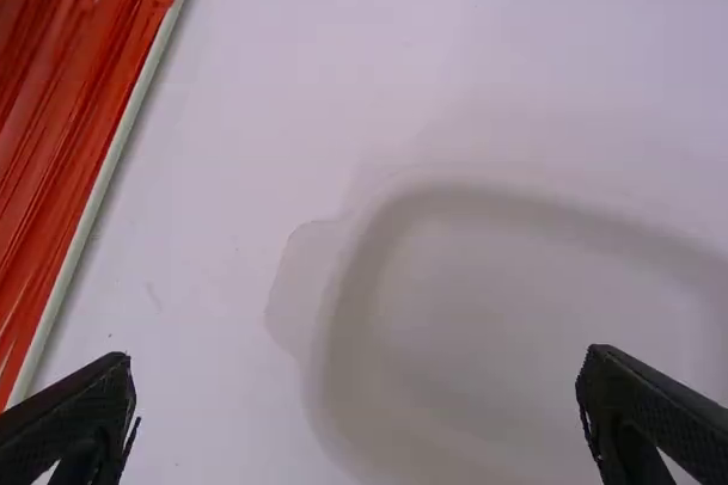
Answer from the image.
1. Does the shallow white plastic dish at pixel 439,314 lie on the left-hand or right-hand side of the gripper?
Right.
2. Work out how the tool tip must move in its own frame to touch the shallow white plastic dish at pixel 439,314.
Right by 4.0 cm / down by 8.0 cm / forward by 11.7 cm.
